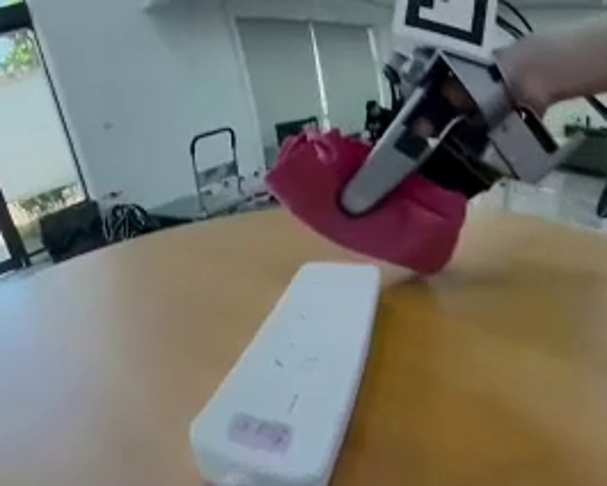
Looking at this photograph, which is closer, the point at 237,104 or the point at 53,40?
the point at 53,40

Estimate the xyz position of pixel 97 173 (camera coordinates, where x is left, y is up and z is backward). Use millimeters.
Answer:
(2120, 859, -3333)

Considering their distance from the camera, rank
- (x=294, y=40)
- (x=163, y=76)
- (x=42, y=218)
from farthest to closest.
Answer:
(x=294, y=40) > (x=163, y=76) > (x=42, y=218)

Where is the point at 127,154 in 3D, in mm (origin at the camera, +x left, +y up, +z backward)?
(1866, 1074, -3580)

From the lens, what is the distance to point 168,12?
3.747 meters

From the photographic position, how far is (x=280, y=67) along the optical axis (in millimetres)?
5223

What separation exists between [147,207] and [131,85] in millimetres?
1414

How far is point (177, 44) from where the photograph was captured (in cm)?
389.8

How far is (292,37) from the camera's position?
535.1 cm

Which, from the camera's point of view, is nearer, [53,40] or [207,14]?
[53,40]

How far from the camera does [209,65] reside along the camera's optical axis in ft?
14.032

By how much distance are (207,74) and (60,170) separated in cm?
219.9

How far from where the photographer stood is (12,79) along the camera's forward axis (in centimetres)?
266.4

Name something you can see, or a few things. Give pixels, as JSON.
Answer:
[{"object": "power strip", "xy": [317, 342]}, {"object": "label", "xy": [259, 434]}]

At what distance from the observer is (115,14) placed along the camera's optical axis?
10.710ft

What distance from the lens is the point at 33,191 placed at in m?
2.963

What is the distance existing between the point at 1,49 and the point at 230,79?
9.142 feet

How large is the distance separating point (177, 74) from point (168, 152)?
0.962 metres
